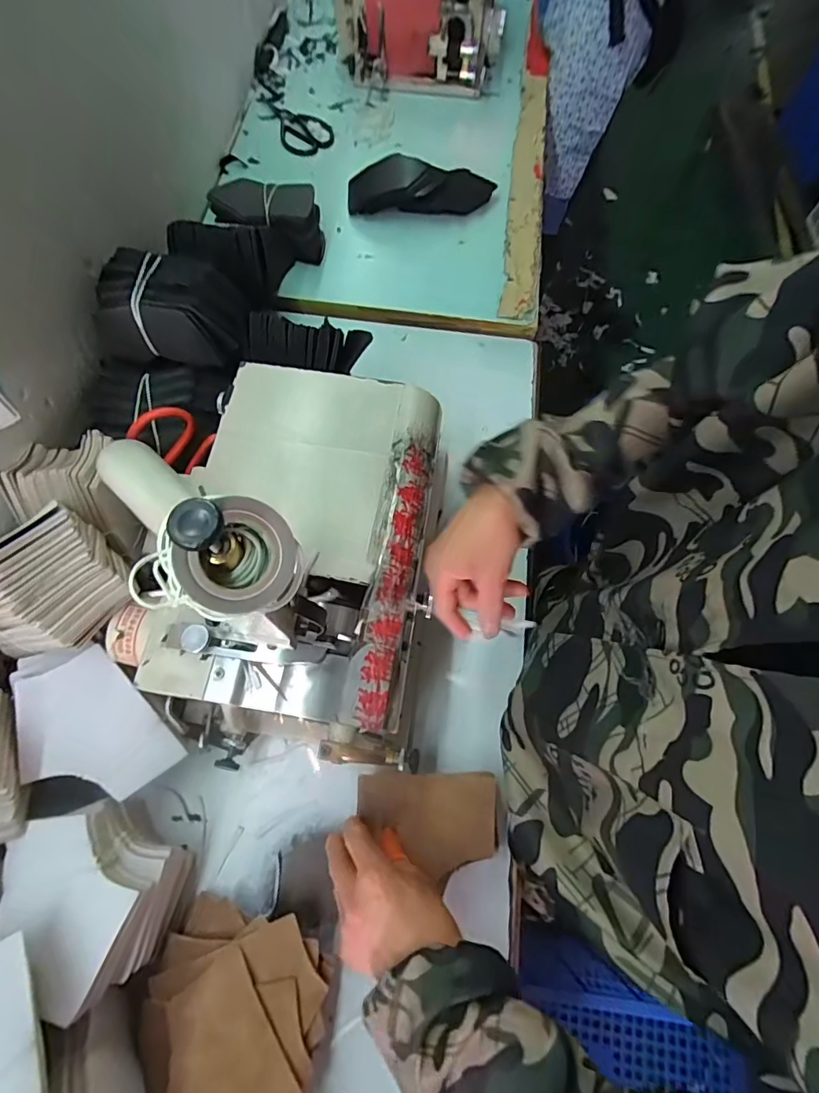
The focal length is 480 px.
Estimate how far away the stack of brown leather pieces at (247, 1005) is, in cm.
40.4
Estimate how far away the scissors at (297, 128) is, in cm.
85.8
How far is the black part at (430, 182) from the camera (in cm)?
77.8
